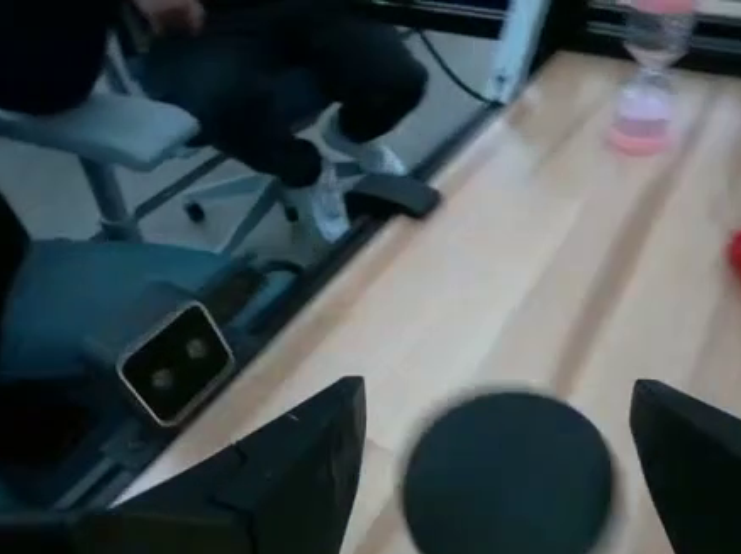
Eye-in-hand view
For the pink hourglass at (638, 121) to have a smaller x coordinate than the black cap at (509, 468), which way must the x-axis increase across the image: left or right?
left
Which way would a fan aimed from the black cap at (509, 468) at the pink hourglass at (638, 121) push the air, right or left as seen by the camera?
right
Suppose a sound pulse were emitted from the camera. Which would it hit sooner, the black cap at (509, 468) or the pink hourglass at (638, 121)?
the black cap
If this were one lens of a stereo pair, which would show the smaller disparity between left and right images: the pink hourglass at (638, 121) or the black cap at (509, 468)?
the pink hourglass
